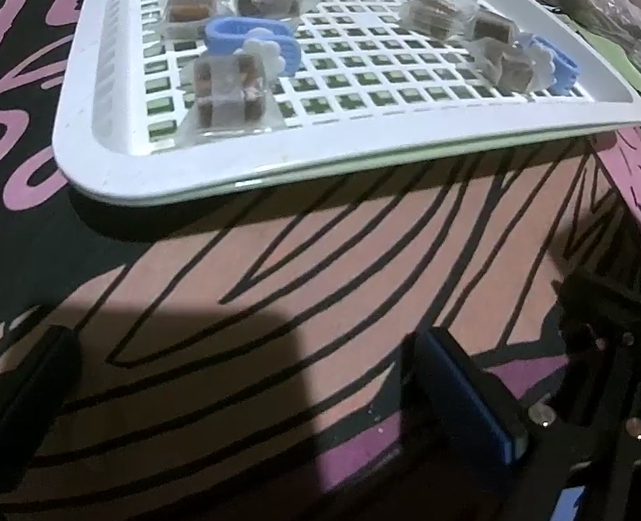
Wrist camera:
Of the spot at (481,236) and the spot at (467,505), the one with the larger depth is the spot at (481,236).
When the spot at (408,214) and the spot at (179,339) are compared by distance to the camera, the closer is the spot at (179,339).
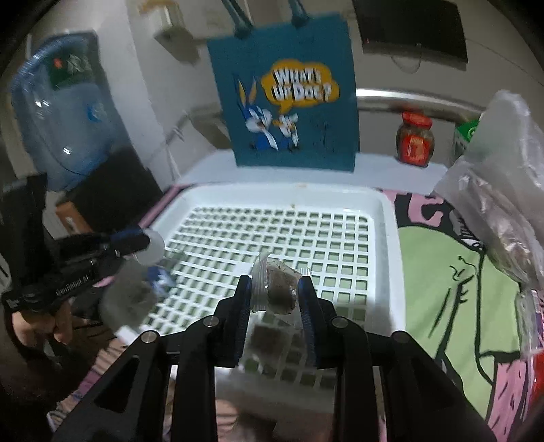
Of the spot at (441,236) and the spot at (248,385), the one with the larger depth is the spot at (441,236).
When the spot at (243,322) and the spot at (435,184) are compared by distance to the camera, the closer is the spot at (243,322).
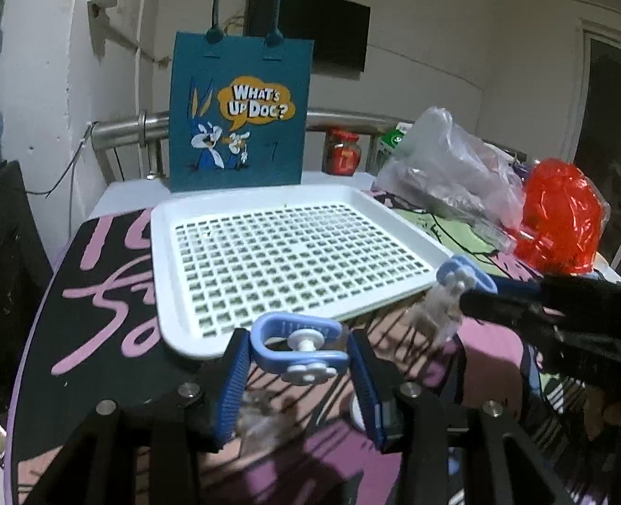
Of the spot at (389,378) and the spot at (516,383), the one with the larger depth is the spot at (516,383).
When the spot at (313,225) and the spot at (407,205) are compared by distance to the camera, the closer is the spot at (313,225).
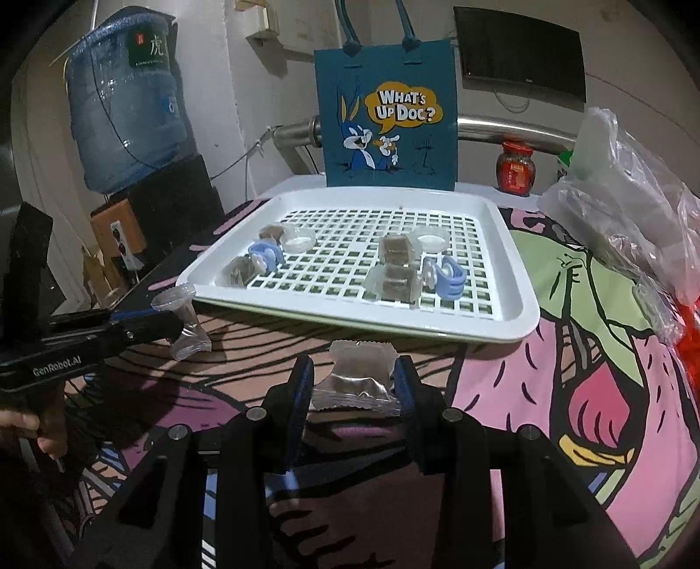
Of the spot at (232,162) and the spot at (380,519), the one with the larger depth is the spot at (232,162).
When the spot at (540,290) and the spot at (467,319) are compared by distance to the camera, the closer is the spot at (467,319).
